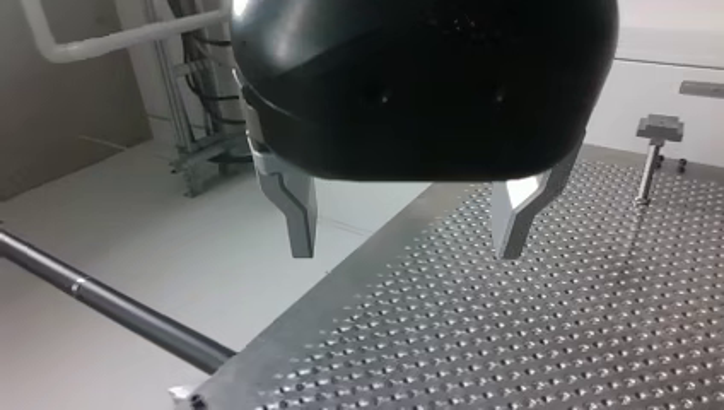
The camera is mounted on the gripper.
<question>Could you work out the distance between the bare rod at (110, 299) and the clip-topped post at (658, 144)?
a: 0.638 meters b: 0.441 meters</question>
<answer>a: 0.638 meters</answer>
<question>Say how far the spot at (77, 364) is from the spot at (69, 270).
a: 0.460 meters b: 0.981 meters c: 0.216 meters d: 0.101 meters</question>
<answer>b: 0.981 meters</answer>
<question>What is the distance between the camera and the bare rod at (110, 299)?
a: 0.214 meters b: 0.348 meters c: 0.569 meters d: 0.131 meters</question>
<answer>c: 0.569 meters</answer>
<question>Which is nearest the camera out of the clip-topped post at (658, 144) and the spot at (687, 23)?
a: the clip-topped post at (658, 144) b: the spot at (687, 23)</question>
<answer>a: the clip-topped post at (658, 144)</answer>
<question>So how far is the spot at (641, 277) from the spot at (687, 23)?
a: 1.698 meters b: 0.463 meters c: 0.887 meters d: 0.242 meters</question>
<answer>c: 0.887 meters</answer>
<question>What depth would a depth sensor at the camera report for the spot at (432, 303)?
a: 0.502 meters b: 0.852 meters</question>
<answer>a: 0.502 meters</answer>
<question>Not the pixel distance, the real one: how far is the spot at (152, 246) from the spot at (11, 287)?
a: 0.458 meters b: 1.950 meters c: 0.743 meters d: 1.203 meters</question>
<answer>a: 0.458 meters</answer>
